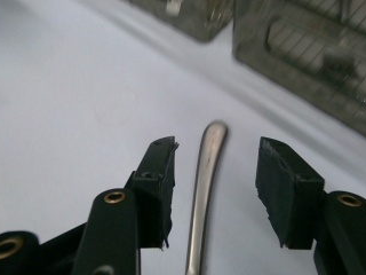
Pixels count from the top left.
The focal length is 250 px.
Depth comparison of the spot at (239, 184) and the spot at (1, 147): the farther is the spot at (1, 147).
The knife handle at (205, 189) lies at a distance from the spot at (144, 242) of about 0.10m.
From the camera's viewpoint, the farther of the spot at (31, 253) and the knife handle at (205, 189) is the knife handle at (205, 189).
